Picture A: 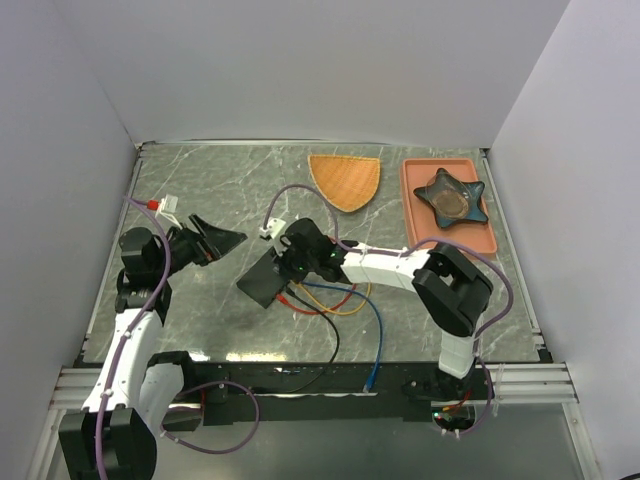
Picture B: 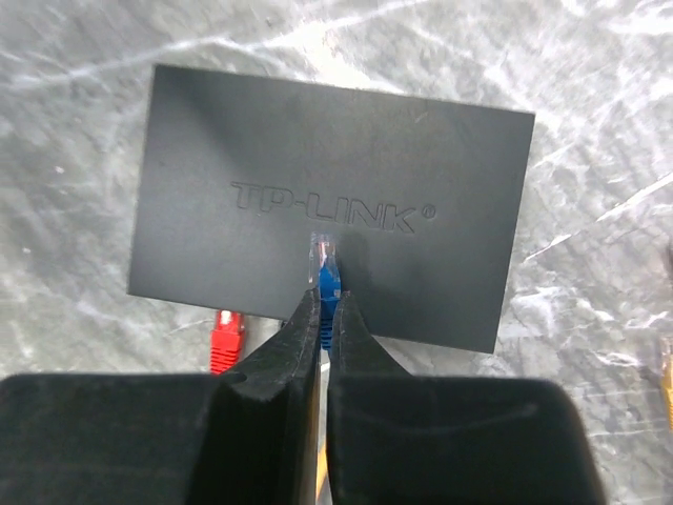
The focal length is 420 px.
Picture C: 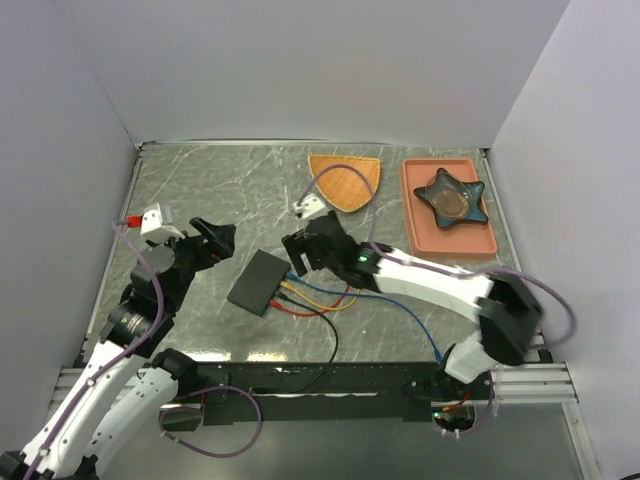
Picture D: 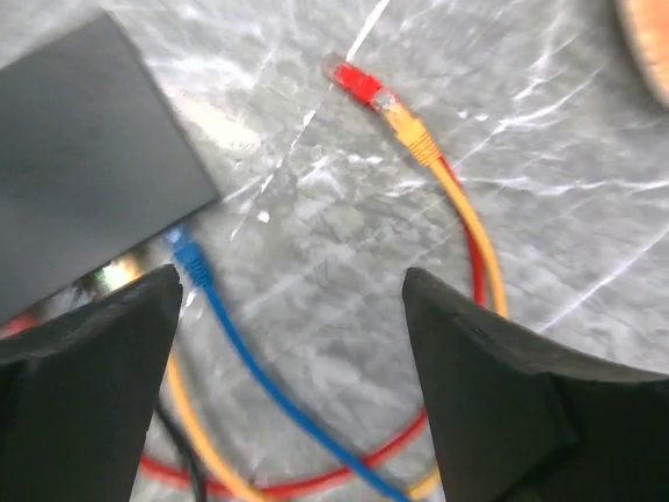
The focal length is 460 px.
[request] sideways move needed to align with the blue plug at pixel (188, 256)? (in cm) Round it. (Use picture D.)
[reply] 5 left
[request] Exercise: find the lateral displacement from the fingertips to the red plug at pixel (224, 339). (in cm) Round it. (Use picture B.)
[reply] 5 left
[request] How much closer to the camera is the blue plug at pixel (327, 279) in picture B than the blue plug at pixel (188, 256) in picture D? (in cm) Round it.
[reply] 8
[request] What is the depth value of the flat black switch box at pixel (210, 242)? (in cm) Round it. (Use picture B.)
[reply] 17
